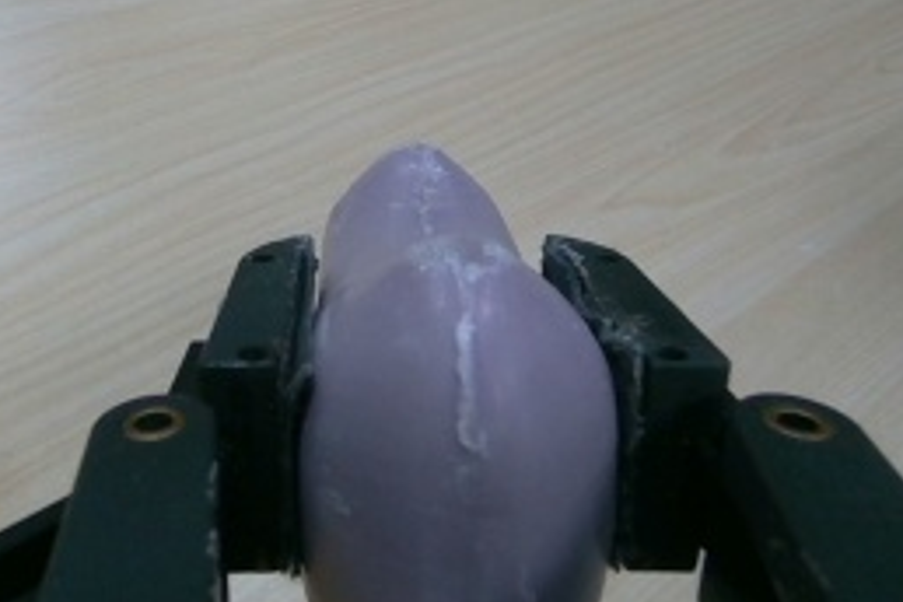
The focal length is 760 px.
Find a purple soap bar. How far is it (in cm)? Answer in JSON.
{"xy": [456, 435], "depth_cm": 6.6}
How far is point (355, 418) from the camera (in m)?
0.071
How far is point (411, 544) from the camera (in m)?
0.067
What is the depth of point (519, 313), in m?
0.073
